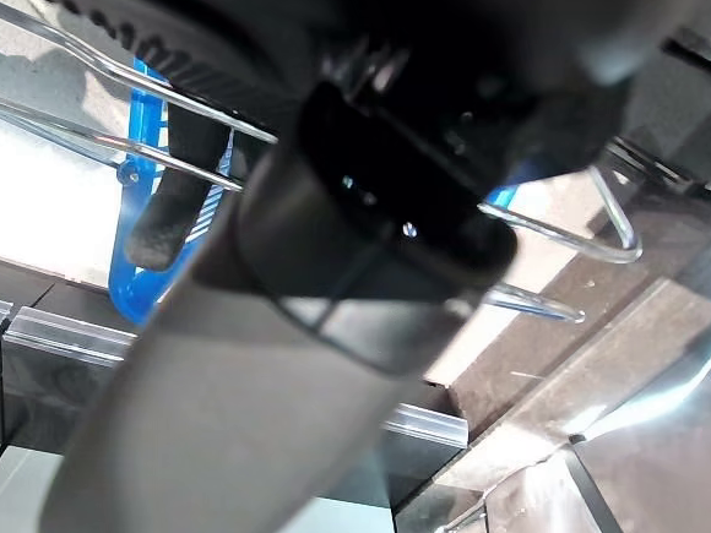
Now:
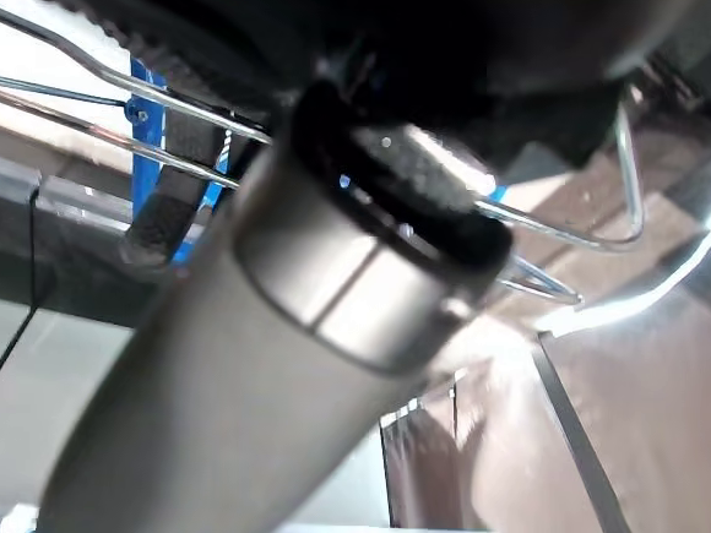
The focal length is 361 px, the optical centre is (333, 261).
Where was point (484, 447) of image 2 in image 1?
out of view
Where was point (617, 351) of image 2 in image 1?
[662, 457]
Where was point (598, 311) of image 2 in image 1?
[632, 408]
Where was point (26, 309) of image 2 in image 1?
out of view
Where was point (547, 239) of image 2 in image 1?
[557, 332]
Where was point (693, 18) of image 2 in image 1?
[663, 109]
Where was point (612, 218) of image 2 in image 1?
[624, 307]
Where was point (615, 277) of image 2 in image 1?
[642, 368]
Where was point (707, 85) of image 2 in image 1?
[694, 168]
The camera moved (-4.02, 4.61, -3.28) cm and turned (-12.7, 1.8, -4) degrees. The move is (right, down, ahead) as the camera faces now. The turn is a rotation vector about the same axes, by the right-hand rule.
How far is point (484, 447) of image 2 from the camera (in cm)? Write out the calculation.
Match in image 1: out of view, so can't triangulate
Estimated depth ≈ 82.6 cm
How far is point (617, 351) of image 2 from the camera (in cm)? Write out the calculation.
Match in image 1: (662, 457)
Lens distortion: too large to triangulate
Estimated depth ≈ 65.6 cm
